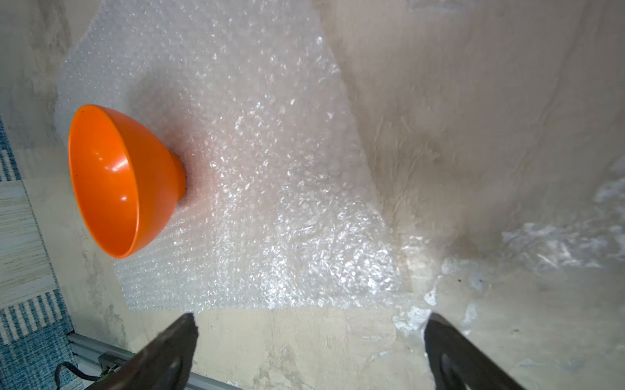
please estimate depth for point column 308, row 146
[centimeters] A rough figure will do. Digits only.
16
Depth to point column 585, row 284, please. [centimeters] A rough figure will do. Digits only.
10
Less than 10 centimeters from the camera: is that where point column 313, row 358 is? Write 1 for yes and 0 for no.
0
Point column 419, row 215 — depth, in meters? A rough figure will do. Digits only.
0.13
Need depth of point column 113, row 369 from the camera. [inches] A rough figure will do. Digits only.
16
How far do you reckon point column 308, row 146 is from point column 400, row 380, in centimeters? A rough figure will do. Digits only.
16
